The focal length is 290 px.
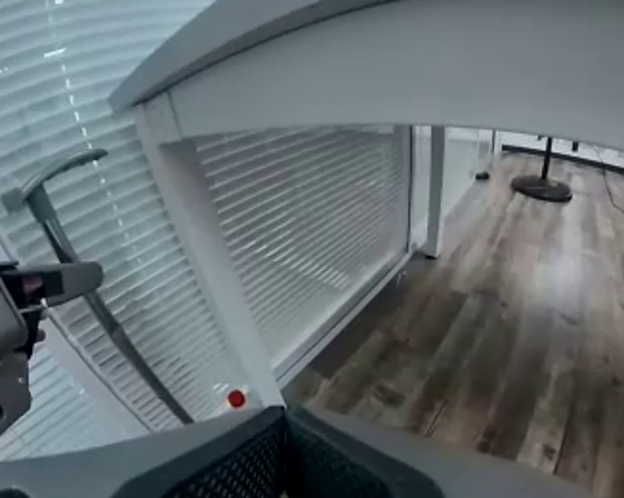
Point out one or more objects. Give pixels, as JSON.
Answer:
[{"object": "long handle", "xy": [136, 348]}, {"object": "white table", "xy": [537, 0]}]

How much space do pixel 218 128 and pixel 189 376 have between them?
1.559 feet

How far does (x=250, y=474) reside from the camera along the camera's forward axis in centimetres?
7.4

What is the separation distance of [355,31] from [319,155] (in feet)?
1.732

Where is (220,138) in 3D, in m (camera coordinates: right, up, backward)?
(-0.143, 0.178, -0.433)

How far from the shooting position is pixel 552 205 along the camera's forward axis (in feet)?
4.362

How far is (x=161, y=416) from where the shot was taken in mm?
446

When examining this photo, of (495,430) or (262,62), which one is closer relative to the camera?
(262,62)

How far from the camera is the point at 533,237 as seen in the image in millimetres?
1113

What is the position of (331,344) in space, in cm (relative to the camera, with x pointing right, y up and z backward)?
(5.7, -27.4, -80.2)

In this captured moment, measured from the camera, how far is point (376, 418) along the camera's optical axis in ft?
1.968

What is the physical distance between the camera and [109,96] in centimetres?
27.8

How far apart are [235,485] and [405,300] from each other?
2.985 ft

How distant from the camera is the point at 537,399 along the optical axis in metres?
0.558

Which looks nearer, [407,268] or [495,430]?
[495,430]

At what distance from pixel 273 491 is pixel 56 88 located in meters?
0.448

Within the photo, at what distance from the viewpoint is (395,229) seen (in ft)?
3.253

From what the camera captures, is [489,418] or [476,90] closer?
[476,90]
